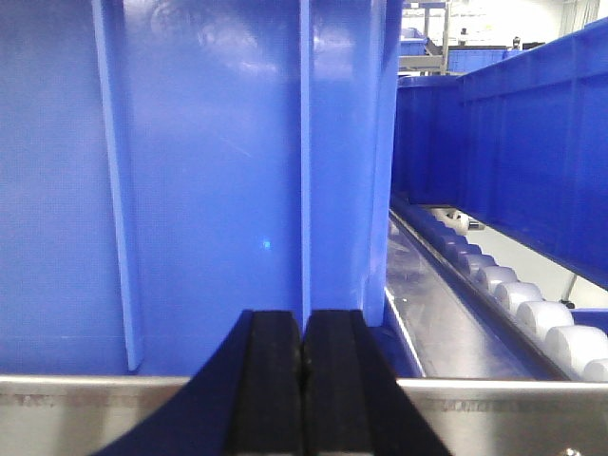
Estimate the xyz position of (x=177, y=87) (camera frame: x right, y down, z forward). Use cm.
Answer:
(-4.2, -4.4, 17.3)

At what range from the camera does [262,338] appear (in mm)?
95

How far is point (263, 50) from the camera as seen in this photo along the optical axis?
0.170 meters

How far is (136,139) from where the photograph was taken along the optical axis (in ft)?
0.571

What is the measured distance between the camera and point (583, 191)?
336 millimetres

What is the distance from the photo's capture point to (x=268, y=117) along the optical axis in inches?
6.92

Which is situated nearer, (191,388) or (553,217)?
(191,388)

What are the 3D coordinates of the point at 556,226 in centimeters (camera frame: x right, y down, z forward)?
(20.7, 1.6, 37.1)

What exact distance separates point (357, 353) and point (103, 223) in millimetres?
132

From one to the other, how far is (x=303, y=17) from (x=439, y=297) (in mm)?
194

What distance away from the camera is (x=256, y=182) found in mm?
185

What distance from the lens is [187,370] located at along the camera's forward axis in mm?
216

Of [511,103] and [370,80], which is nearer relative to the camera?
[370,80]

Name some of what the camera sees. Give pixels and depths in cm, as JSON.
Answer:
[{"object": "ribbed blue crate wall", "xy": [210, 171], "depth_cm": 18.1}]

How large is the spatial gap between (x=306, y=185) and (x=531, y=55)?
319 millimetres

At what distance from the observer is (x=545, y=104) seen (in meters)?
0.380

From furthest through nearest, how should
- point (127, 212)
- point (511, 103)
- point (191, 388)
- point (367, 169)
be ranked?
1. point (511, 103)
2. point (367, 169)
3. point (127, 212)
4. point (191, 388)

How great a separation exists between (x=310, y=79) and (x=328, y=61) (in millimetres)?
14
